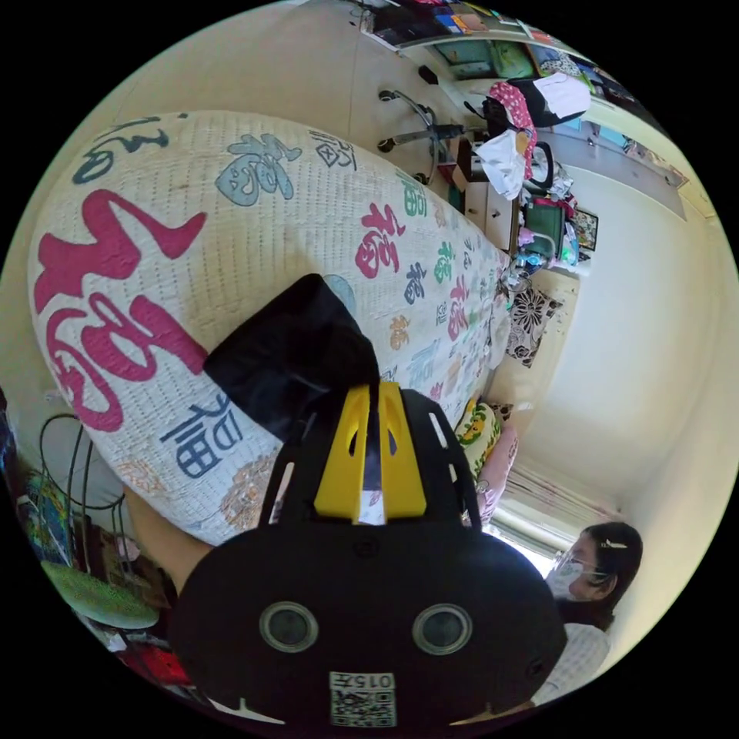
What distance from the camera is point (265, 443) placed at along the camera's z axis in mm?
218

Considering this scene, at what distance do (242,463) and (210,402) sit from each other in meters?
0.083

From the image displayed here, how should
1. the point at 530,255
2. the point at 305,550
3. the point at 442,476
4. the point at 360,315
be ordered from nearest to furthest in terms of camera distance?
1. the point at 305,550
2. the point at 442,476
3. the point at 360,315
4. the point at 530,255

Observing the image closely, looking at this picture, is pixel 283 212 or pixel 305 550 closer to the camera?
pixel 305 550

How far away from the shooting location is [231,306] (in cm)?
14.7

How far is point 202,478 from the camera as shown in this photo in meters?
0.159

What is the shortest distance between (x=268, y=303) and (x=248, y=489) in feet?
0.688

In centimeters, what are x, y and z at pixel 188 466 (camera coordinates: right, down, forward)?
(-16.9, 8.1, 14.5)

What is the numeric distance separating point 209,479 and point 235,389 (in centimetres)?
10.2

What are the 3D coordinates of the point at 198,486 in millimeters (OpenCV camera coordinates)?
(-173, 107, 156)

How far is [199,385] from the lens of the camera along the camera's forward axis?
14.3 cm

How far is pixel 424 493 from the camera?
0.212 ft

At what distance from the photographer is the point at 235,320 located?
0.155 m

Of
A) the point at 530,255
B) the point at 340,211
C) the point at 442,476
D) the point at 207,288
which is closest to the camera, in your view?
the point at 442,476

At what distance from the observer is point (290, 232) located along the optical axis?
0.162 m

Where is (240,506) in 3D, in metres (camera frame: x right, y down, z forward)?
(-0.161, 0.157, 0.206)

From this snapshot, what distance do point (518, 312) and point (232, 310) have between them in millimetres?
1791

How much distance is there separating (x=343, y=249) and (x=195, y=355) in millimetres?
186

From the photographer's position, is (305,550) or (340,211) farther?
(340,211)

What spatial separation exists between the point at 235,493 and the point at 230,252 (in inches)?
9.61

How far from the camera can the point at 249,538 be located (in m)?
0.045

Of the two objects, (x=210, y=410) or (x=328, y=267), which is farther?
(x=328, y=267)

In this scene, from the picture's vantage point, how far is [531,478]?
6.929 feet
